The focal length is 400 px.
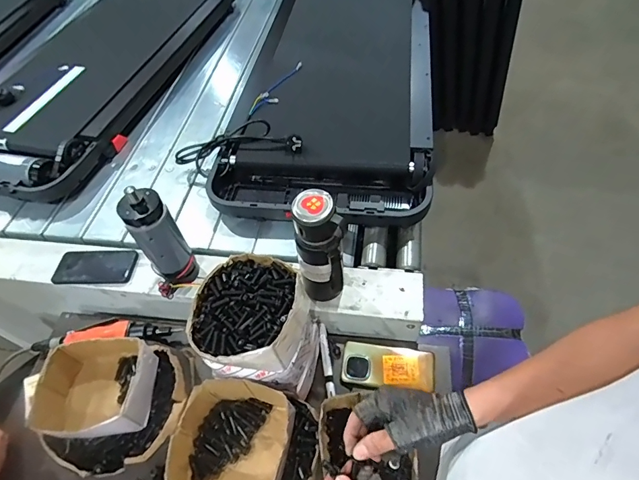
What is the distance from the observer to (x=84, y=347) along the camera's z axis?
0.66 m

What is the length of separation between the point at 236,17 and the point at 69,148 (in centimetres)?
78.6

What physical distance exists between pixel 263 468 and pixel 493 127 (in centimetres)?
195.9

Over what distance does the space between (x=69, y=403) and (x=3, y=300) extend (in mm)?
463

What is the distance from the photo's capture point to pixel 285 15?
1.28 meters

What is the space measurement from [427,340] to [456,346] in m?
0.08

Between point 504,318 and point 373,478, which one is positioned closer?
point 373,478

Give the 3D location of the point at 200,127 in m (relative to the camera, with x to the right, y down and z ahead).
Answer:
(-0.322, -0.306, 1.083)

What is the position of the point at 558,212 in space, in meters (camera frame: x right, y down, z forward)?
(1.002, -0.114, 1.672)

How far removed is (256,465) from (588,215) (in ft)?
5.64

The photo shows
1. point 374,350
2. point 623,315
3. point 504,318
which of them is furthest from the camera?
point 504,318

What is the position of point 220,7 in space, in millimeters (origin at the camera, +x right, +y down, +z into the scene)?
(-348, -817, 1403)

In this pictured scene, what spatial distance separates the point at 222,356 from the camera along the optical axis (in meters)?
0.51

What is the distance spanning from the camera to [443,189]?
5.428 ft

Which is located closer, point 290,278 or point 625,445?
point 625,445

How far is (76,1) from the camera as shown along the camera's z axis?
1559mm

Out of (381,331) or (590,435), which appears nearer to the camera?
(590,435)

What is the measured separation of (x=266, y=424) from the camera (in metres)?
0.60

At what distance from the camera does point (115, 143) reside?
3.349ft

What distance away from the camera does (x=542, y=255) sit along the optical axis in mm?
1573

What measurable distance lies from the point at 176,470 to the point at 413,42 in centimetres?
108.8

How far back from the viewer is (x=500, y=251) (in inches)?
61.81

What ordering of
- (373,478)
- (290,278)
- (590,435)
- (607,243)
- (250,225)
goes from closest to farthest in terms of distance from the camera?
(590,435) < (373,478) < (290,278) < (250,225) < (607,243)
